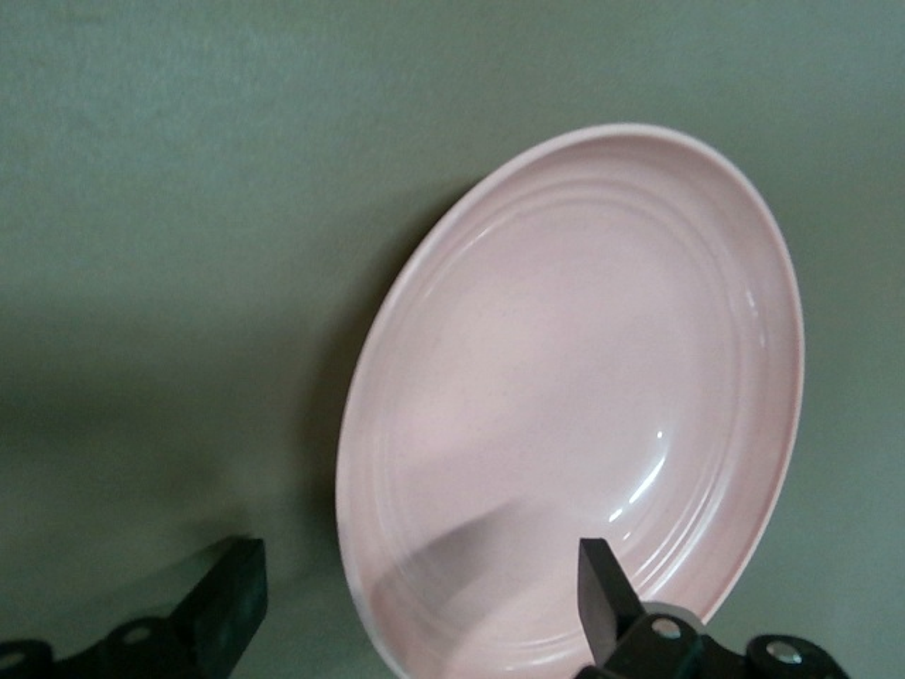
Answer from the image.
(1) Side of the pink plate at <580, 367> with respect to the end effector: left or right?
Solution: Looks like right.
(2) How far to go forward till I'm level with the pink plate at <580, 367>?
Solution: 0.033 meters.
